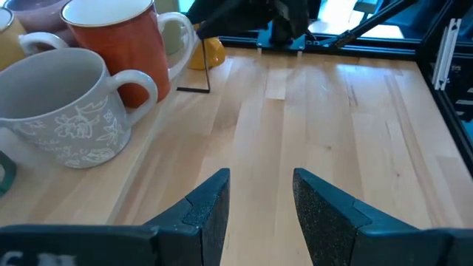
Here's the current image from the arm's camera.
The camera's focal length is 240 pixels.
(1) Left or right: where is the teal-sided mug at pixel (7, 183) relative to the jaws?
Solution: Left.
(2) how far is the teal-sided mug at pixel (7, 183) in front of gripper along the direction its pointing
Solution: 124 mm.
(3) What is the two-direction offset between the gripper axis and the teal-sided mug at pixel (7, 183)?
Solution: Left 259 mm, down 80 mm.
